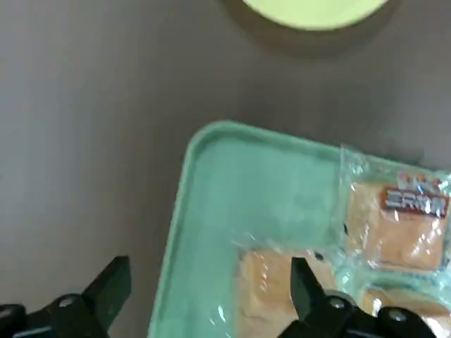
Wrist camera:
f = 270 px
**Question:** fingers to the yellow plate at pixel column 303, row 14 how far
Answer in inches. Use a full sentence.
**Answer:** From the fingertips, the distance to the yellow plate comes to 8.2 inches.

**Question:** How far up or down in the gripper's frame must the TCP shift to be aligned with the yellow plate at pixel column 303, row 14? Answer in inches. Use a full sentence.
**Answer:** In gripper coordinates, the vertical correction needed to align with the yellow plate at pixel column 303, row 14 is 6.8 inches up.

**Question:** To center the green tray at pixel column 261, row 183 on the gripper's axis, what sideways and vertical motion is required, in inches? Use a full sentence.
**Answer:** The horizontal and vertical correction to target the green tray is 1.5 inches to the right and 1.1 inches up.

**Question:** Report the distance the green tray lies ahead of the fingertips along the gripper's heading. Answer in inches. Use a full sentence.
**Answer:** The gripper's remaining advance to be level with the green tray is 3.9 inches.

